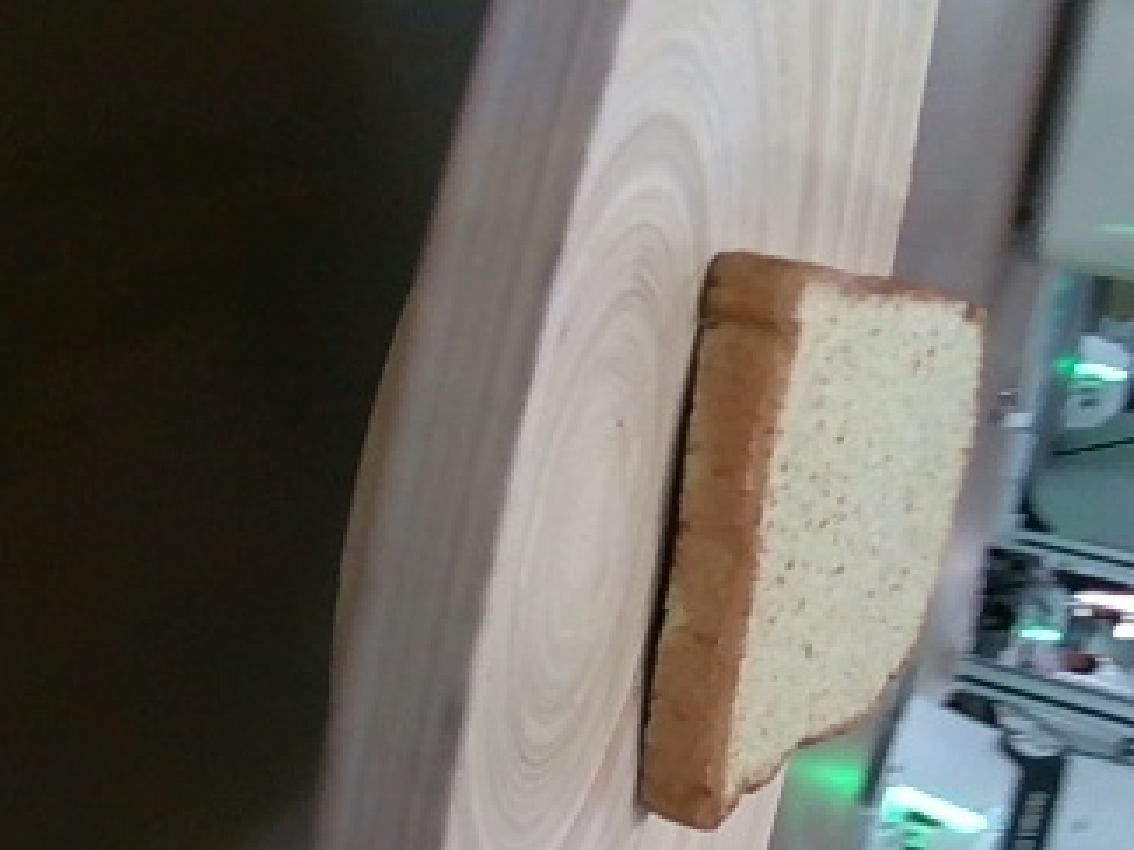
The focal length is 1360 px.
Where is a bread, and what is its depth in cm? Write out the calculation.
Position in the image: (841, 526)
Endpoints: (775, 774), (850, 279)
Size in pixels = sqrt((850 - 775)^2 + (774 - 279)^2) = 501 px
Physical size ≈ 9.6 cm
Distance from the camera = focal length * physical size / size in pixels = 1360 * 9.6 / 501 = 26.1 cm
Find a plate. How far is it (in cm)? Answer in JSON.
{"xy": [715, 236], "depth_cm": 22.0}
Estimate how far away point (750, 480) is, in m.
0.23
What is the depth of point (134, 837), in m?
0.20
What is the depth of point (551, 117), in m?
0.10
